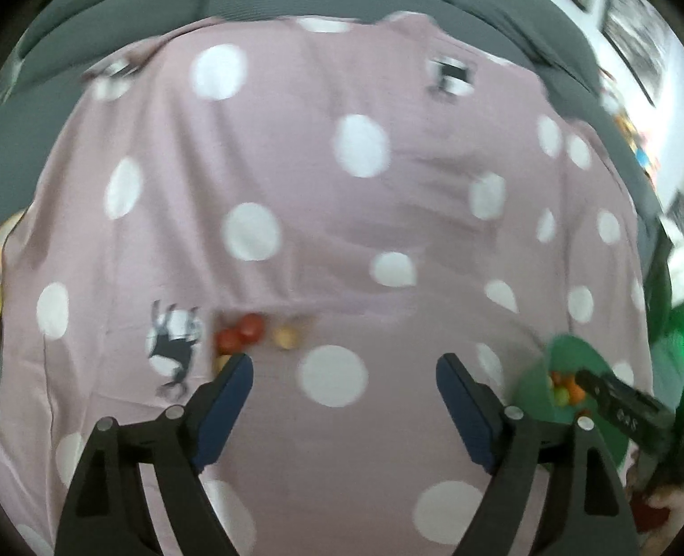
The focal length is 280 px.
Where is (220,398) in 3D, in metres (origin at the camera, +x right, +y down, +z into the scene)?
(-0.041, 0.040, 0.079)

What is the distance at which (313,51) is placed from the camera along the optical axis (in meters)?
0.230

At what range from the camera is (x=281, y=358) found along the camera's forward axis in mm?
268

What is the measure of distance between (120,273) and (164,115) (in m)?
0.183

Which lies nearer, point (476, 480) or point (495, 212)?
point (476, 480)

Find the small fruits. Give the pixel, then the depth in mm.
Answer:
[243, 332], 263 mm

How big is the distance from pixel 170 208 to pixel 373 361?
0.909 feet

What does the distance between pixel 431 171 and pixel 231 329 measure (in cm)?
29.3

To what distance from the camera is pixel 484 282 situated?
42.0 centimetres

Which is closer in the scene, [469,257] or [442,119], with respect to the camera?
[442,119]

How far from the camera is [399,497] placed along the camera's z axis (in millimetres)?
180

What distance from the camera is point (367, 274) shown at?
0.359 meters

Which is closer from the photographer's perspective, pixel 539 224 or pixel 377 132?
pixel 377 132

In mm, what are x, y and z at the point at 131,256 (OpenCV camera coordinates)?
(-230, -25, 235)

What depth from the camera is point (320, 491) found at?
0.177 meters

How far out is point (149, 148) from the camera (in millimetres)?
226

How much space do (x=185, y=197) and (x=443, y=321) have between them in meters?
0.324

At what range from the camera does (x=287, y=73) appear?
23.5cm
